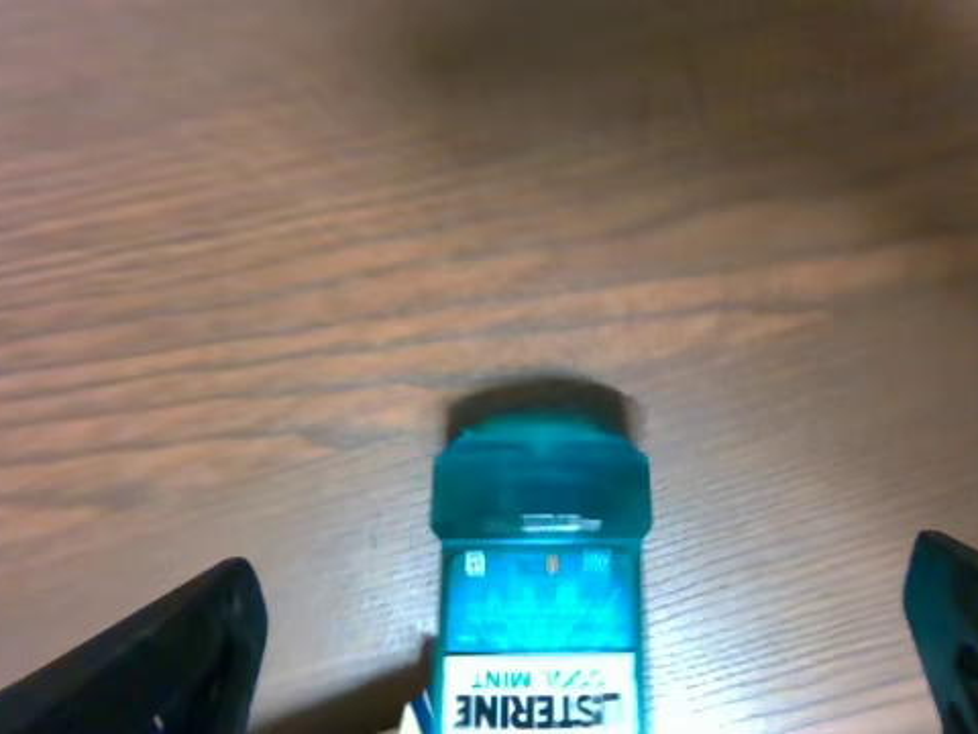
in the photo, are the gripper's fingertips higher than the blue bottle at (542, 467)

no

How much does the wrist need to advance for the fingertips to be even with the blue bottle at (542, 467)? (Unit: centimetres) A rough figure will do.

12

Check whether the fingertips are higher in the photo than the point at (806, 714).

yes

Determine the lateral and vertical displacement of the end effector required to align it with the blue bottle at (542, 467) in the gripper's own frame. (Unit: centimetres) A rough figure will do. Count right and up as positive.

(-1, -5)

